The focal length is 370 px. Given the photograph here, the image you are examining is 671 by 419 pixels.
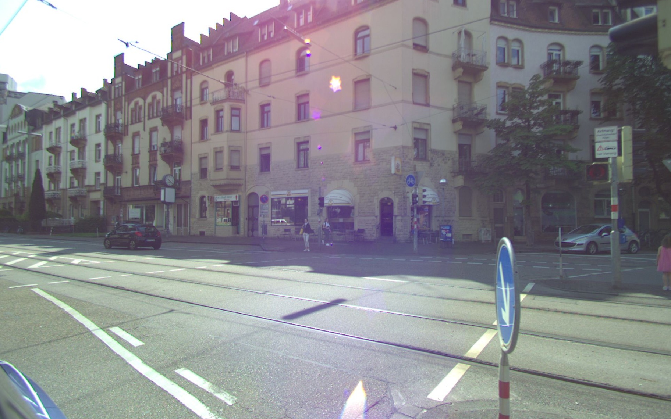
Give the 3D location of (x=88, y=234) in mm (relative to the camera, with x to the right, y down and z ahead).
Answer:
(-24607, 2421, 35842)

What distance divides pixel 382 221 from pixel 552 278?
48.5 feet

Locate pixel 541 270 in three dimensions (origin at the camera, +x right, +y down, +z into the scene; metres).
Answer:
(6.05, 1.74, 11.00)

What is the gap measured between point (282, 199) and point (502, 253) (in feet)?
60.3

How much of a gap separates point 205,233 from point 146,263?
20.8 meters

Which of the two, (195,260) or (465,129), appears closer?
(195,260)

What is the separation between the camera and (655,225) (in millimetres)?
27341

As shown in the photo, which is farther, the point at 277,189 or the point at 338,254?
the point at 277,189

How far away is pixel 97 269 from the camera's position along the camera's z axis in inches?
422

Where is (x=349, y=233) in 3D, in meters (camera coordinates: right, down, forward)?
(0.93, 1.54, 24.28)

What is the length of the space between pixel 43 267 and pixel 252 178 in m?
18.8

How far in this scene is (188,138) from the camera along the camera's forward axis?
113 feet

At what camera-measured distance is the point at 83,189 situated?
44.8m

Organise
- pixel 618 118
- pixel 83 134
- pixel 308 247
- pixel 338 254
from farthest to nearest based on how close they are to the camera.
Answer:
pixel 83 134
pixel 618 118
pixel 308 247
pixel 338 254

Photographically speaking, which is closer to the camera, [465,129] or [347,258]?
[347,258]

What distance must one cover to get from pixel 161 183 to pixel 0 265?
80.2 ft

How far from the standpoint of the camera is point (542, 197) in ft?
86.9

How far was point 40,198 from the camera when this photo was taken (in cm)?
4176

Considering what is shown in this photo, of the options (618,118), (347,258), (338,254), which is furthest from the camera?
(618,118)

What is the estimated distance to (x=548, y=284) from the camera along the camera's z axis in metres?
8.36

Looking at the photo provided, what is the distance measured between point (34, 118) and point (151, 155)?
36244mm

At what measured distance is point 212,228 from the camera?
31.8m

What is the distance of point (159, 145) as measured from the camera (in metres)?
37.0
